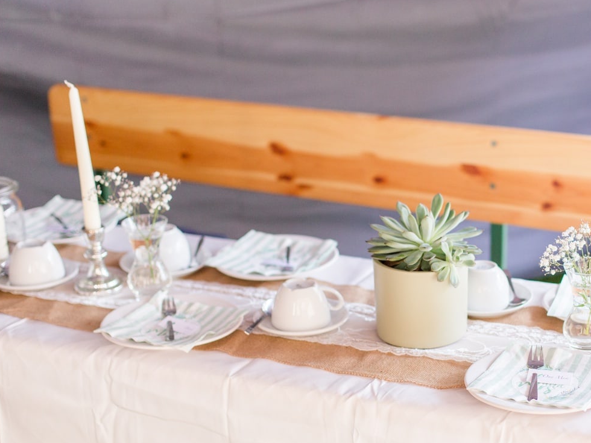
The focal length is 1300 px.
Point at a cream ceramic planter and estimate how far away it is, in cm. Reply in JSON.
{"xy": [418, 308], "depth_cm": 176.5}
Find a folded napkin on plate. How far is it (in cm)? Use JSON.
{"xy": [549, 395], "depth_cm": 163.4}
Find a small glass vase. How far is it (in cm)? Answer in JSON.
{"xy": [588, 305], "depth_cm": 175.7}
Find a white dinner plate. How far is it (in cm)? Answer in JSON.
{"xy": [533, 406], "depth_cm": 160.6}
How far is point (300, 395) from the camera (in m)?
1.680
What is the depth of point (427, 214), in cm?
175.7
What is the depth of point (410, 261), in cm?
174.5
